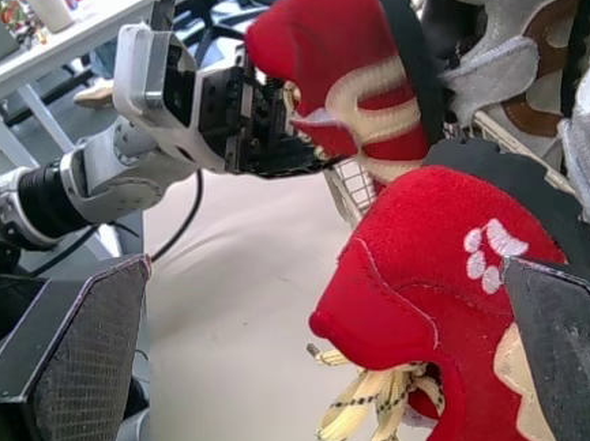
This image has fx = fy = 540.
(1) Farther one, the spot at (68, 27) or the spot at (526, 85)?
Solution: The spot at (68, 27).
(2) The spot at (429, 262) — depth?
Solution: About 13.0 centimeters.
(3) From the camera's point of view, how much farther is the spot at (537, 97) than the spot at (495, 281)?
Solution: About 10.9 centimeters.
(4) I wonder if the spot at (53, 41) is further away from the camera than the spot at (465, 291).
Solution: Yes.
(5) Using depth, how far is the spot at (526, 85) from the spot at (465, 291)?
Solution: About 13.1 centimeters.
